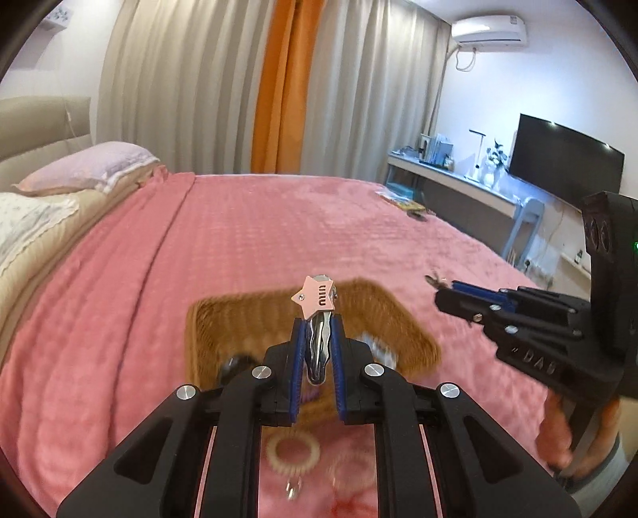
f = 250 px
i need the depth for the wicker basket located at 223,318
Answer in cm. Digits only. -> 30.6
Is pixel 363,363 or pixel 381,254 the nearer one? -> pixel 363,363
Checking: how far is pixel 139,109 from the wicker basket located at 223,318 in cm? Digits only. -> 198.5
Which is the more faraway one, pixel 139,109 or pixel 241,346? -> pixel 139,109
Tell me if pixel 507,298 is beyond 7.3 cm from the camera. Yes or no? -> Yes.
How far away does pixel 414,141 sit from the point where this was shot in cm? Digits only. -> 211.6
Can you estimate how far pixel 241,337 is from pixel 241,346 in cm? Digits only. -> 1.5
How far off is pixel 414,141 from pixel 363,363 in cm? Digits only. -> 257.9
